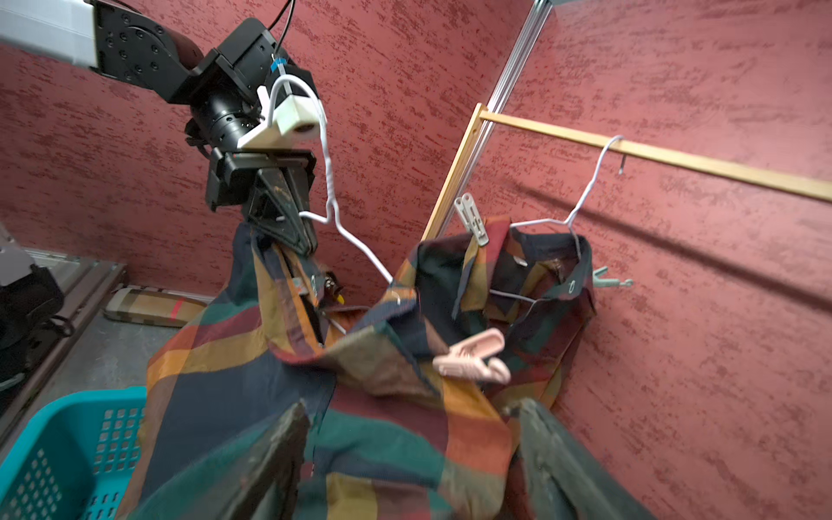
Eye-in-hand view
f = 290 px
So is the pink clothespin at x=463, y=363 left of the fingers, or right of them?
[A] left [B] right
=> B
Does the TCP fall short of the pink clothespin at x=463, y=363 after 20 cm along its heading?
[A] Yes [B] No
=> B
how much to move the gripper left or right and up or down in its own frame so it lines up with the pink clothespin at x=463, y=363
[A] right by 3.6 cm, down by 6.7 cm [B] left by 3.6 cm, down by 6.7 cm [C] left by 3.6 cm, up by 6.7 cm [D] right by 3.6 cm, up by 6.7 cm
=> A
